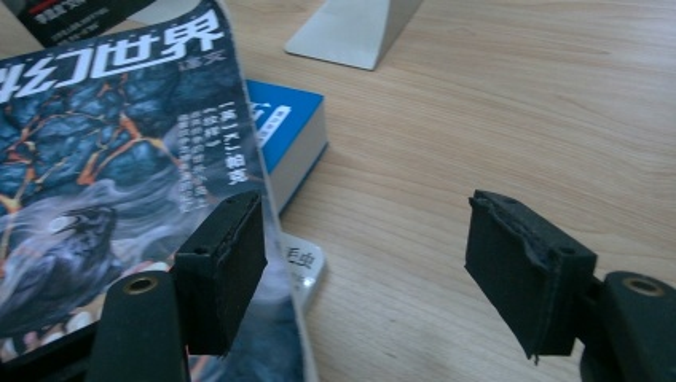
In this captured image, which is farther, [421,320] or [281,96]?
[281,96]

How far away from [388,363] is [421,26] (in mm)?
256

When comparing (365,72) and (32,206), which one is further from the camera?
(365,72)

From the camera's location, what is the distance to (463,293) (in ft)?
0.53

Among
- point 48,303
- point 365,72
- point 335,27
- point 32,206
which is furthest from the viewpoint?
point 335,27

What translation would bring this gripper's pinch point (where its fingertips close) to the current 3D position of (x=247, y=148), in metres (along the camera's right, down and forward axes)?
(-0.049, -0.025, 0.043)

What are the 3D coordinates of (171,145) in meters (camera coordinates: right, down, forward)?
(-0.078, -0.021, 0.163)

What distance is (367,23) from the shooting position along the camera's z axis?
293 mm

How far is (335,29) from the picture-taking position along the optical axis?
294 mm

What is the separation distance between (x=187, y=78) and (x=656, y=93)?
283mm

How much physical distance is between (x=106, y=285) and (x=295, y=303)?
0.07m

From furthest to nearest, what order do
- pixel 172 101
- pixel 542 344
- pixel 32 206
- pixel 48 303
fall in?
pixel 172 101 > pixel 32 206 > pixel 48 303 > pixel 542 344

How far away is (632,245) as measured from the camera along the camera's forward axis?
0.16 meters

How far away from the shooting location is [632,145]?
0.640 feet

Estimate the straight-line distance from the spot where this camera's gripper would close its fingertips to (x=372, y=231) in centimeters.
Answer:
7.4

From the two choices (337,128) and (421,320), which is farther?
(337,128)

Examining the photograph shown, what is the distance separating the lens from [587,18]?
26.6cm

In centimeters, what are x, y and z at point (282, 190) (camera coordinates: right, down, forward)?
(-2.8, 0.0, 18.1)

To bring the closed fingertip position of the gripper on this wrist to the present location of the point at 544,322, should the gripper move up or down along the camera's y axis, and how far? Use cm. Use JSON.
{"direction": "down", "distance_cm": 2.0}

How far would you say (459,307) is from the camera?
0.16 metres

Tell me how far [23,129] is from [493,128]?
264mm

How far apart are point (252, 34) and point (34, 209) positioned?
226 millimetres

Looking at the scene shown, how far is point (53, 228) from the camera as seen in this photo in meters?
0.14

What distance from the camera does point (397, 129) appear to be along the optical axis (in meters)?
0.22

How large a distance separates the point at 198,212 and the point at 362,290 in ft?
0.27

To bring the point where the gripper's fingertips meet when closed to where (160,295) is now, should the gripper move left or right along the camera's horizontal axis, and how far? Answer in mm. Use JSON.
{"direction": "left", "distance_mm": 38}

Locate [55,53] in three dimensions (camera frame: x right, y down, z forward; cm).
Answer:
(-18.6, -9.0, 22.6)
